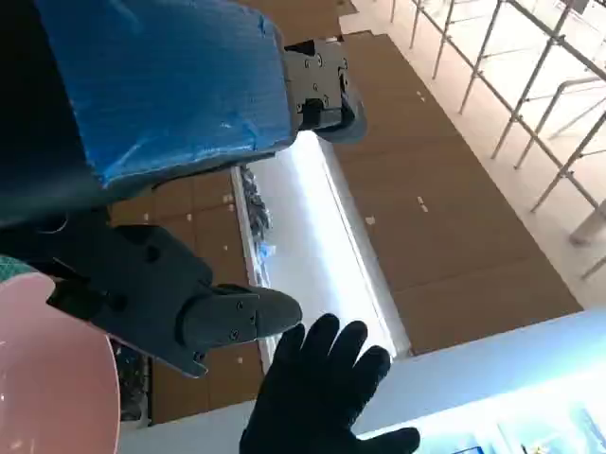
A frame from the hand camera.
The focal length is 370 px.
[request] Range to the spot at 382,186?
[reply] 1.92 meters
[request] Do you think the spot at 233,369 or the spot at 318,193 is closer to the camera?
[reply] the spot at 233,369
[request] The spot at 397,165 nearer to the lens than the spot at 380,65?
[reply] yes
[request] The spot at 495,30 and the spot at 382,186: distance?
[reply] 2.09 meters
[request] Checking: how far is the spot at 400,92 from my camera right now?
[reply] 2.34 meters
